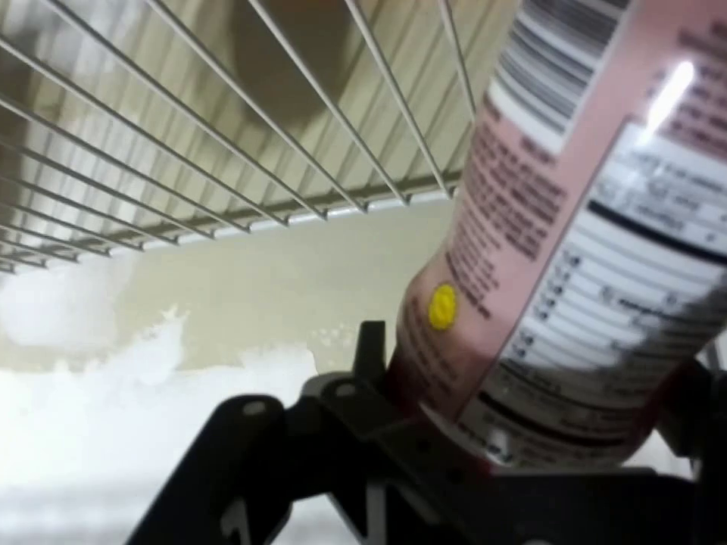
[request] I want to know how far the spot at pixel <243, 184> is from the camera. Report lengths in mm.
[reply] 297 mm
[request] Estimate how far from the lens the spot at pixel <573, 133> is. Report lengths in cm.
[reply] 8.5 cm
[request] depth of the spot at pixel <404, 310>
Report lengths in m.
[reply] 0.138 m
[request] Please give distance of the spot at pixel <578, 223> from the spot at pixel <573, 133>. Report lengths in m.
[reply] 0.015 m
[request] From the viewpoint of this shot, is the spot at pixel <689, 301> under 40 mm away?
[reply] No
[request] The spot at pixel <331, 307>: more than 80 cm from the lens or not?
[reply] No
